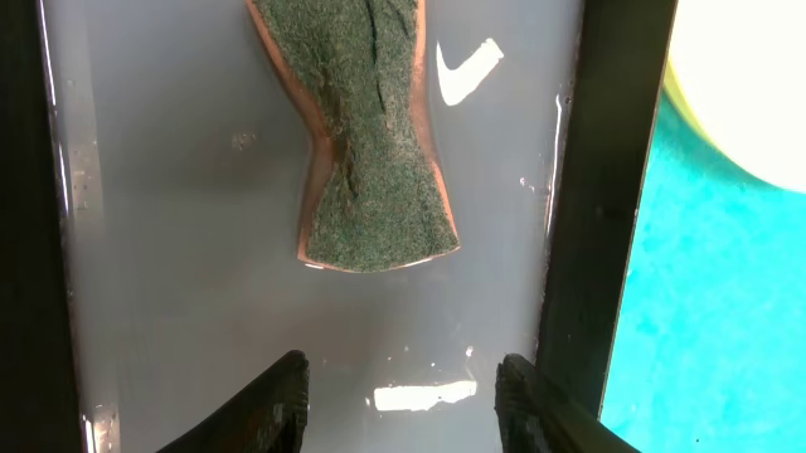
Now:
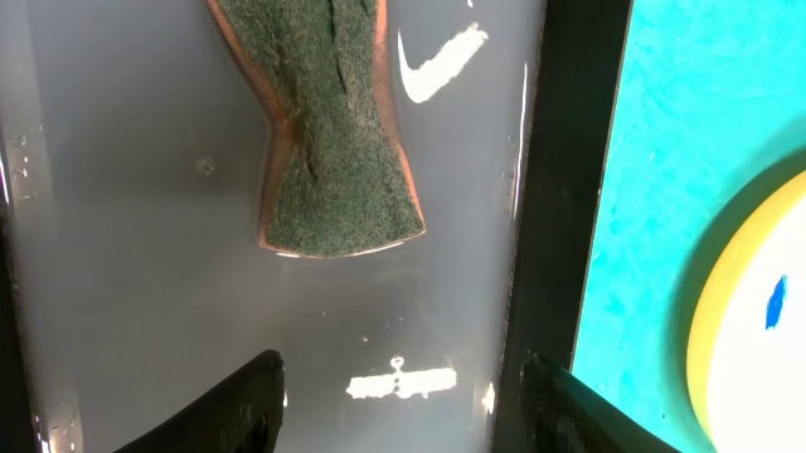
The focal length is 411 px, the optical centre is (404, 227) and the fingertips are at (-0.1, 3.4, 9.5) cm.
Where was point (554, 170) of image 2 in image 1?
[589, 188]
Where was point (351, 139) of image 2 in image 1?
[389, 157]
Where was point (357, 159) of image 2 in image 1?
[394, 176]
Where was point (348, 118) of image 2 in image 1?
[386, 137]
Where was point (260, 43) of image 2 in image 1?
[306, 66]
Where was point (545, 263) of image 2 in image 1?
[579, 281]
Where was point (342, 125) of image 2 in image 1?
[382, 144]
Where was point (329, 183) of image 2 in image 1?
[368, 200]
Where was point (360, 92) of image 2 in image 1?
[398, 112]
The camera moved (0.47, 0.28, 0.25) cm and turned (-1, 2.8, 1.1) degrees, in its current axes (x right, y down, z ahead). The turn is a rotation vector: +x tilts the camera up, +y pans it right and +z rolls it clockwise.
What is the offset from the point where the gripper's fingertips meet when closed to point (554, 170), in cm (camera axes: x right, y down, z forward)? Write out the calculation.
Match in image 1: (589, 188)
Lens distortion: small
With the camera's turn undone = (589, 188) rotated by (1, -2.8, -1.1) degrees = (565, 178)
Parallax in x = 565 - 554 = 11 px
Pixels from centre = 565 - 404 = 161 px
Depth = (focal length * move right - pixels from centre * move ahead) / parallax = (411 * 0.47 - 161 * 0.25) / 11 = (193.17 - 40.25) / 11 = 152.92 / 11 = 13.9 cm
Right of the camera = (x - centre x) * depth / focal length = (554 - 404) * 13.9 / 411 = 5.1 cm
Down from the camera = (y - centre y) * depth / focal length = (170 - 227) * 13.9 / 411 = -1.9 cm
Offset = (right, down, depth) - fingertips = (5.1, -1.9, 13.9) - (-0.1, 3.4, 9.5) = (5.2, -5.3, 4.4) cm
Between the fingers? no
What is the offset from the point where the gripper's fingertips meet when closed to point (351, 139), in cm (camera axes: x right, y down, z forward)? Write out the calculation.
Match in image 1: (389, 157)
Lens distortion: small
With the camera's turn undone = (389, 157) rotated by (1, -2.8, -1.1) degrees = (367, 150)
Parallax in x = 367 - 351 = 16 px
Pixels from centre = 367 - 404 = -37 px
Depth = (focal length * move right - pixels from centre * move ahead) / parallax = (411 * 0.47 - (-37) * 0.25) / 16 = (193.17 - (-9.25)) / 16 = 202.42 / 16 = 12.7 cm
Right of the camera = (x - centre x) * depth / focal length = (351 - 404) * 12.7 / 411 = -1.6 cm
Down from the camera = (y - centre y) * depth / focal length = (139 - 227) * 12.7 / 411 = -2.7 cm
Offset = (right, down, depth) - fingertips = (-1.6, -2.7, 12.7) - (-0.1, 3.4, 9.5) = (-1.5, -6.1, 3.2) cm
Between the fingers? no
